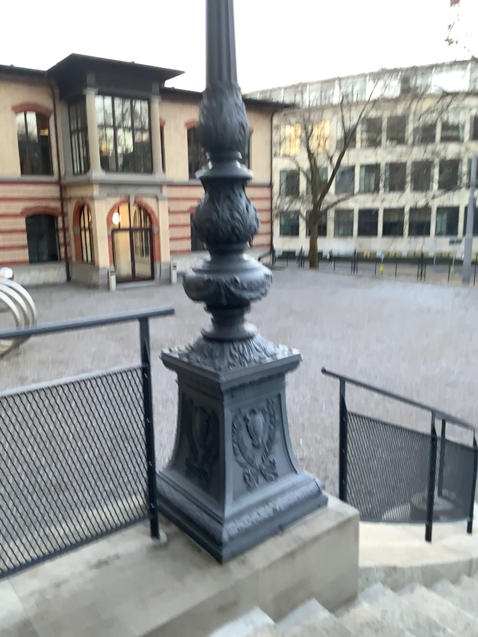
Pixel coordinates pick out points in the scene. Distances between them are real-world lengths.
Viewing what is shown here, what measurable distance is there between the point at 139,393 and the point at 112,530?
654 millimetres

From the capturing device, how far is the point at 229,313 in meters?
2.21

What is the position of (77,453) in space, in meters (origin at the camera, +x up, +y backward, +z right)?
(-0.54, -2.02, -0.61)

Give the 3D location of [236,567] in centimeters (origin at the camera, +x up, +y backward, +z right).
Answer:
(-103, -212, -1)

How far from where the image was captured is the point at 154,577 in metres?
2.06

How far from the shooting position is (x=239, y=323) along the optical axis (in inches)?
88.8

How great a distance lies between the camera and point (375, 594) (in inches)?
105

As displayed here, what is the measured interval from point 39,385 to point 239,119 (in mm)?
1284

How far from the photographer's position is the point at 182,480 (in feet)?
7.84

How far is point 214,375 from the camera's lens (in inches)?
83.7

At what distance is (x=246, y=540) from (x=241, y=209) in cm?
139

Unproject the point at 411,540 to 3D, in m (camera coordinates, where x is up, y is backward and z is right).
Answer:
(-1.51, -3.48, 1.14)

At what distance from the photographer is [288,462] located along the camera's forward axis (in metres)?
2.47

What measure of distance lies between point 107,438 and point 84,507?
0.29 metres

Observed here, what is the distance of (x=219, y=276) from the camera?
2152 mm

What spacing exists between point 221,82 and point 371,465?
226 centimetres

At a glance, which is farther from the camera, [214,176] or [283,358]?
[283,358]

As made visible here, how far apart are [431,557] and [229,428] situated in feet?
6.59

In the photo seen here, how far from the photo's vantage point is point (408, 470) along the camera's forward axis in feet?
11.2
